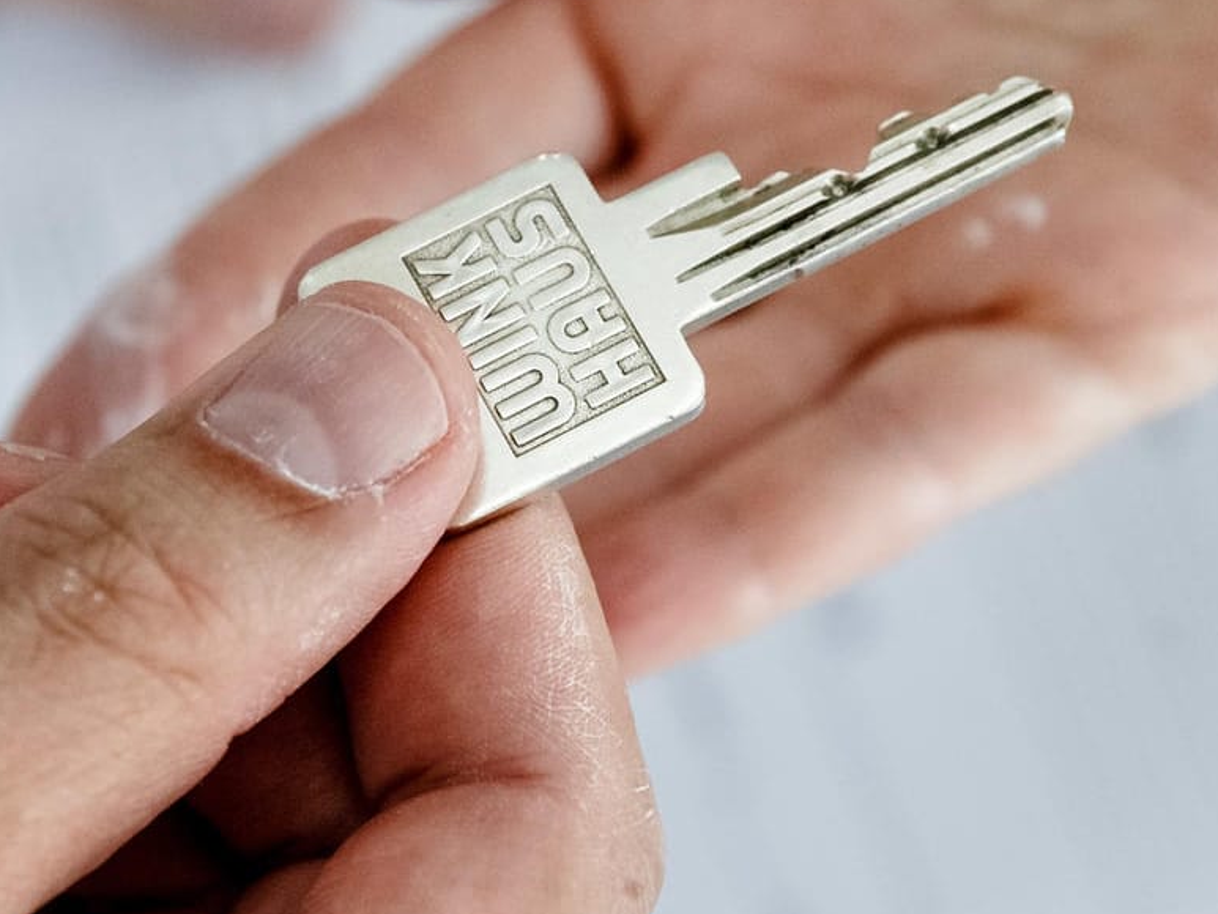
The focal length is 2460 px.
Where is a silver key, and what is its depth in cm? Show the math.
Position in the image: (654, 278)
Edges: (303, 290), (1065, 109)
Apparent span = sqrt((1065 - 303)^2 + (290 - 109)^2) = 783 px
True span ≈ 5.1 cm
Depth = focal length * true span / apparent span = 2460 * 5.1 / 783 = 16.0 cm
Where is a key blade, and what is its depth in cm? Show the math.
Position in the image: (857, 199)
Edges: (681, 278), (1069, 100)
Apparent span = sqrt((1069 - 681)^2 + (278 - 100)^2) = 427 px
True span ≈ 2.9 cm
Depth = focal length * true span / apparent span = 2460 * 2.9 / 427 = 16.7 cm
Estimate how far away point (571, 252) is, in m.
0.161
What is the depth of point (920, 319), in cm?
20.6
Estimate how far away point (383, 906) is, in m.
0.142
